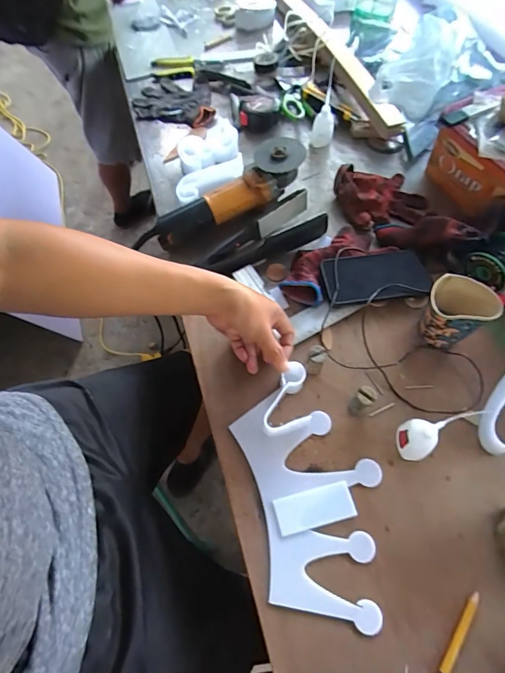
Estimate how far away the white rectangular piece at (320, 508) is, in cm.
48.6
